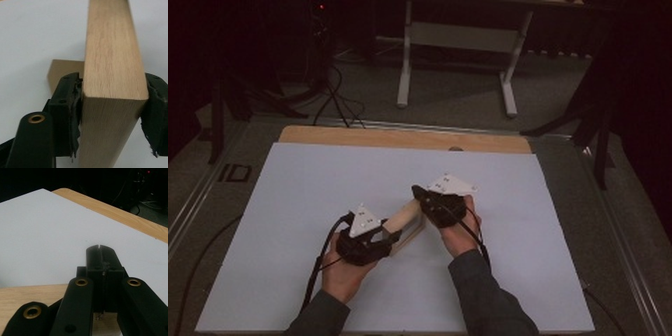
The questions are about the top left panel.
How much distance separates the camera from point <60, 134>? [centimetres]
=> That's 8 centimetres.
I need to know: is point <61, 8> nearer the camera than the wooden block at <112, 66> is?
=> No.
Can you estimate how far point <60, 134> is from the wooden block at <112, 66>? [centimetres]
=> Close to 4 centimetres.
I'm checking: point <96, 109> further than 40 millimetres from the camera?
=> Yes.
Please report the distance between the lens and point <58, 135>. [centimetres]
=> The camera is 8 centimetres from point <58, 135>.
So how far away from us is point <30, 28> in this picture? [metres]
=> That's 0.30 metres.
